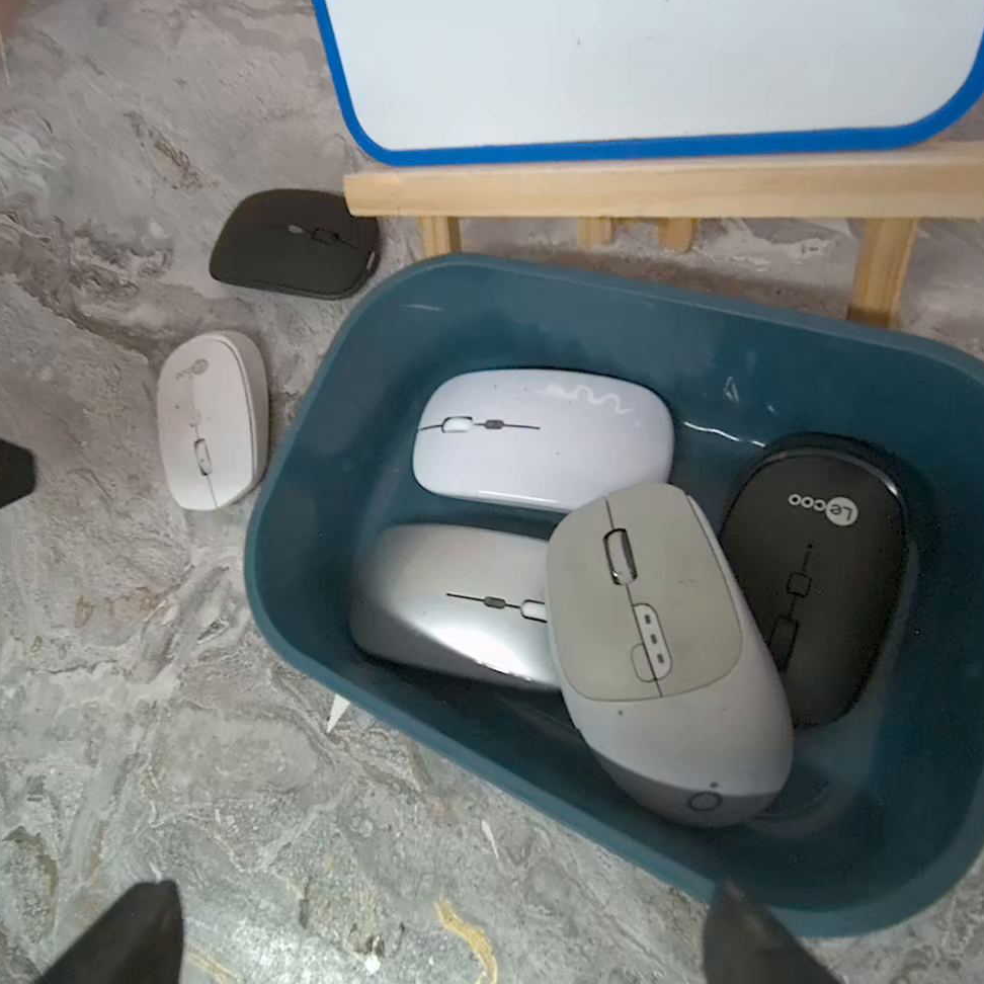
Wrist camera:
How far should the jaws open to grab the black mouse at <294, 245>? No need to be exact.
6 centimetres.
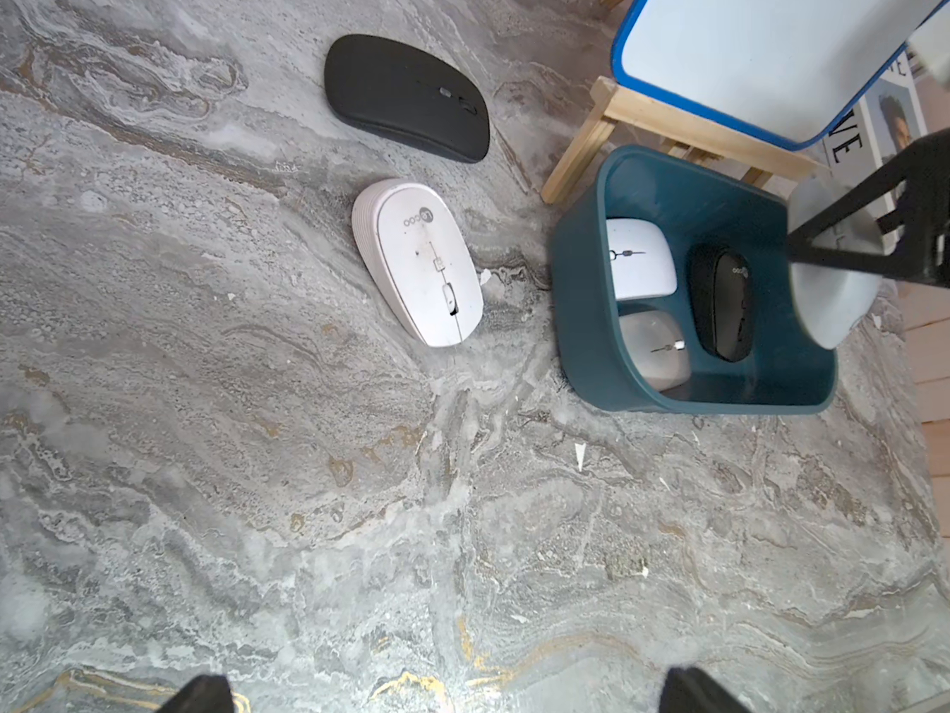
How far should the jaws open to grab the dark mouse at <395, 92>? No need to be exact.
6 centimetres.
